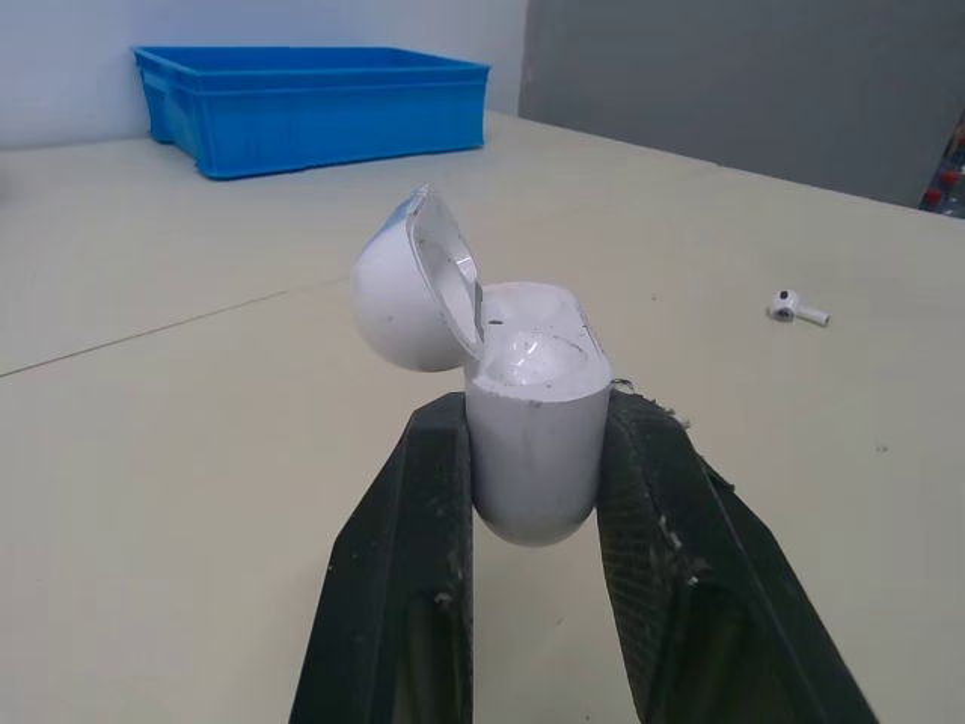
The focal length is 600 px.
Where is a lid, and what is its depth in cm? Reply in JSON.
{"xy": [416, 293], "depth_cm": 7.4}
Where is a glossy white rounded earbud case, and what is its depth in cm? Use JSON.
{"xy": [520, 338], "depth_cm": 8.3}
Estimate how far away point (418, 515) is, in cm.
6.5
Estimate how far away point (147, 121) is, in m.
0.603
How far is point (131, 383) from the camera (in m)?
0.245
